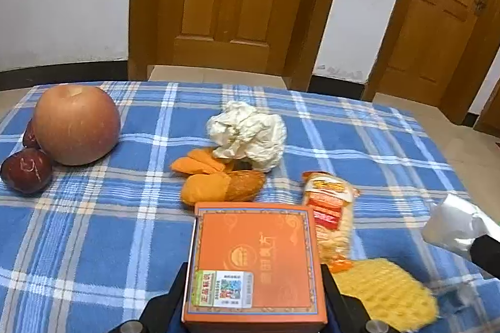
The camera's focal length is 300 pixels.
gripper opening for the white tissue at column 244, row 133 = 41 millimetres
the white tissue at column 244, row 133 estimated length = 62 millimetres
the orange box at column 255, row 293 to the white tissue at column 244, row 133 straight line = 148 millimetres
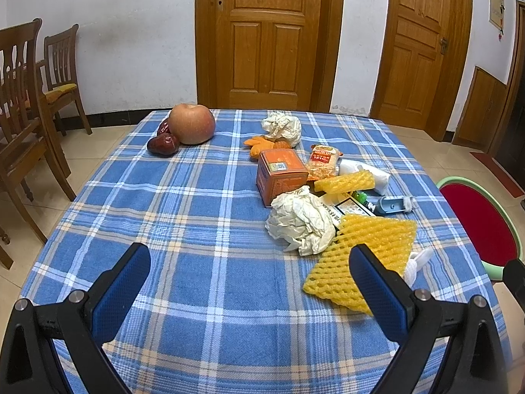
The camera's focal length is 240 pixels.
gripper opening for the apple at column 191, row 122 = 75 millimetres
the orange box at column 281, row 173 to the snack packet at column 321, row 164 straight line = 83 millimetres
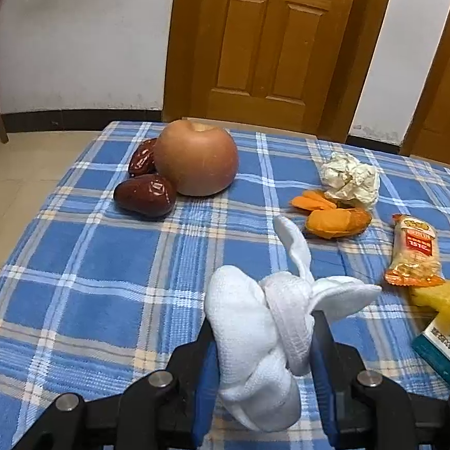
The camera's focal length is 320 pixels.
gripper opening for the white cloth at column 352, row 182 = 58 millimetres
the white cloth at column 352, row 182 to the orange snack wrapper at column 416, row 257 straight line = 86 millimetres
